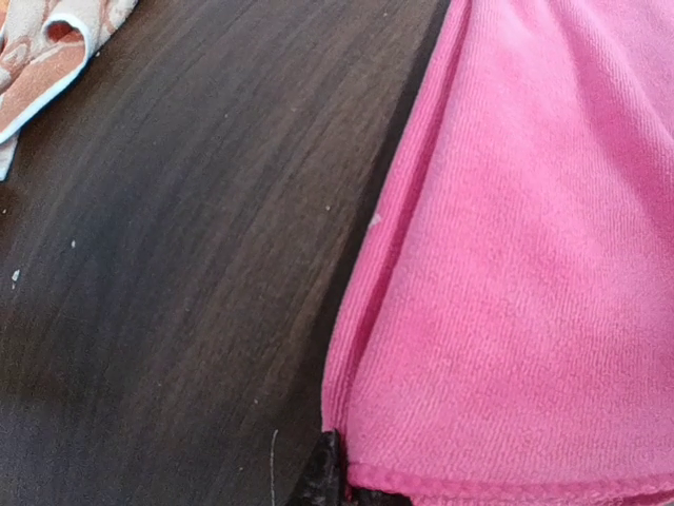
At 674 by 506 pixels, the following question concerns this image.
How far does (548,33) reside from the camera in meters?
0.115

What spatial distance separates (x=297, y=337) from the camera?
11.4cm

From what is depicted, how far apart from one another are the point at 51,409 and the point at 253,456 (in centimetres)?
11.1

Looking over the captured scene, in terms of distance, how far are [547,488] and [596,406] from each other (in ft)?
0.089

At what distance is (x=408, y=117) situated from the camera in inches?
4.85

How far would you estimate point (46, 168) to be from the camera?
0.143m

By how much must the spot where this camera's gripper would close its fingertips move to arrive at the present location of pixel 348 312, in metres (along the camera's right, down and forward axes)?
(-0.001, -0.039, 0.008)

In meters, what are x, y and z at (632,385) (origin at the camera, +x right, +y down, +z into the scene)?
(0.085, 0.036, 0.077)

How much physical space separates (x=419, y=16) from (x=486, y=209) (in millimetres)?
101

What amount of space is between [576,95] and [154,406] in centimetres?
20.3

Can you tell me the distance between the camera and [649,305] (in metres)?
0.084

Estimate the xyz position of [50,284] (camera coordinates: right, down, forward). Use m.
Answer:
(-0.144, 0.010, 0.130)

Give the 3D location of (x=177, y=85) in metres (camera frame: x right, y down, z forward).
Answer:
(-0.079, -0.083, 0.139)

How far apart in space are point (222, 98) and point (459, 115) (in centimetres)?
9.7

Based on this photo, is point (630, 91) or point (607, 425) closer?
point (607, 425)

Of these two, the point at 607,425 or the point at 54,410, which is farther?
the point at 54,410

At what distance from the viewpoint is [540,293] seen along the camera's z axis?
0.299 feet

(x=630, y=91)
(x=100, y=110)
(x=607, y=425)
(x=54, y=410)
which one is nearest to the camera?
(x=607, y=425)

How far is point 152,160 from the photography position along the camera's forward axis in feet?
0.436

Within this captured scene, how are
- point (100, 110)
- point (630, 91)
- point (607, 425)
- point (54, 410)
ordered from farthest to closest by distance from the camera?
point (100, 110), point (54, 410), point (630, 91), point (607, 425)

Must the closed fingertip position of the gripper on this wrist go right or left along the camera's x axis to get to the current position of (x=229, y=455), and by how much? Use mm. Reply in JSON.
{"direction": "left", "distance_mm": 43}

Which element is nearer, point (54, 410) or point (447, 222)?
point (447, 222)

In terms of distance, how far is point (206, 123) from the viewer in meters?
0.133

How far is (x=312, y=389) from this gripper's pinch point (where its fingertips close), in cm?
2.5

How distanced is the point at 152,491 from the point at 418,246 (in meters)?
0.141

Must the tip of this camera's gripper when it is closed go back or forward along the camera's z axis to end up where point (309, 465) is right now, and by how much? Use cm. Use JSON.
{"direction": "back", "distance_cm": 2.0}

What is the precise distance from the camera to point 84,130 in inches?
5.64
